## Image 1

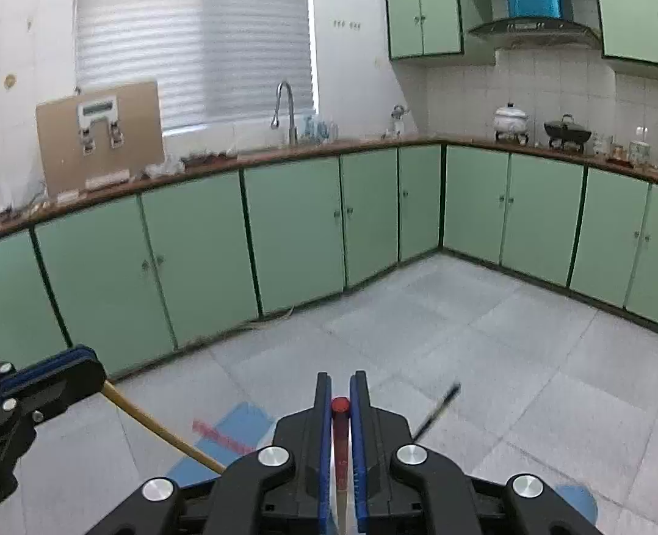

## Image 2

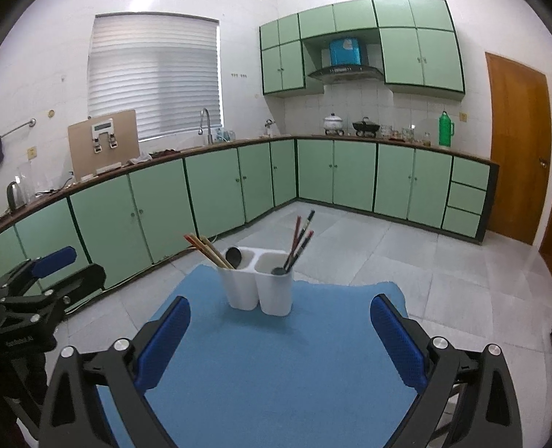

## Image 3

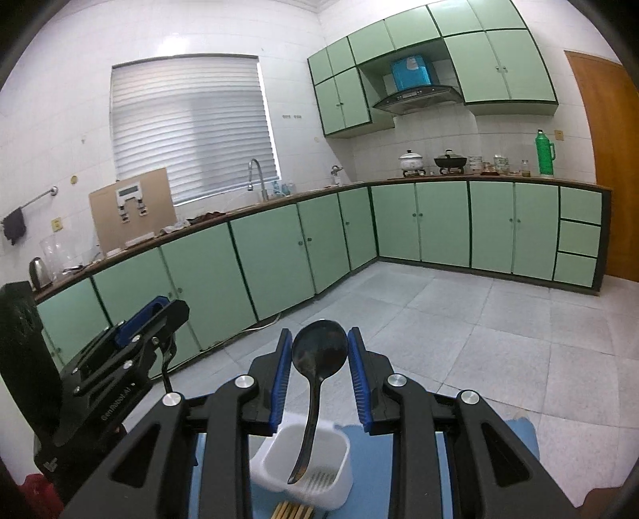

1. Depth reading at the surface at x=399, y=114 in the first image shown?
Approximately 2.56 metres.
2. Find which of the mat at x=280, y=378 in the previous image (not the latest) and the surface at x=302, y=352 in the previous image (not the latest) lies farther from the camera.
The surface at x=302, y=352 in the previous image (not the latest).
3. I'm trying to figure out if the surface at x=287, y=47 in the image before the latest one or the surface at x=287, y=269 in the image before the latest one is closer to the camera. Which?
The surface at x=287, y=269 in the image before the latest one.
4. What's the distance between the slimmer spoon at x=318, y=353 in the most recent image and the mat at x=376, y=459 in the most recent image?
Approximately 0.27 metres.
